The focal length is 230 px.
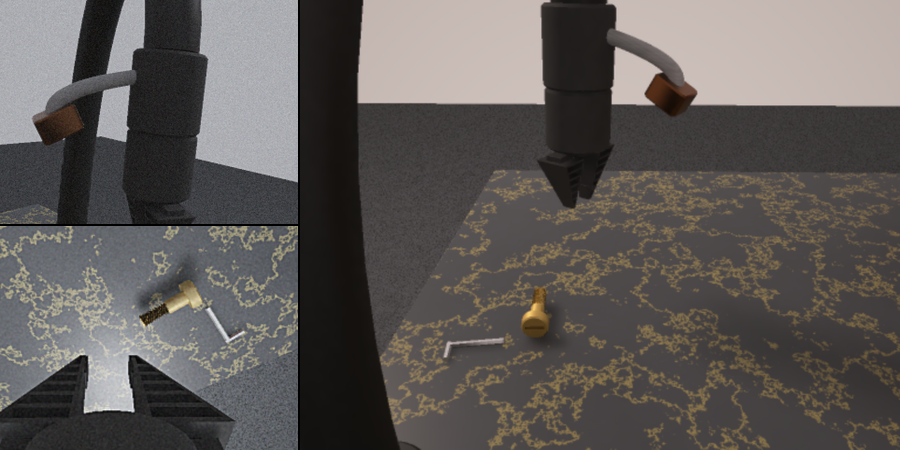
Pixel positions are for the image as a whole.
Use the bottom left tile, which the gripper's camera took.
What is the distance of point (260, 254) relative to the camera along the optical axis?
10.64 inches

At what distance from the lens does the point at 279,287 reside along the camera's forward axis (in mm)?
298

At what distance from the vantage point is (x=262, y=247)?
10.48 inches

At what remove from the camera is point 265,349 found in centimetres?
34.7

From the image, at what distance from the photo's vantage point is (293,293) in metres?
0.306

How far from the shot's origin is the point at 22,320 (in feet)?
0.822
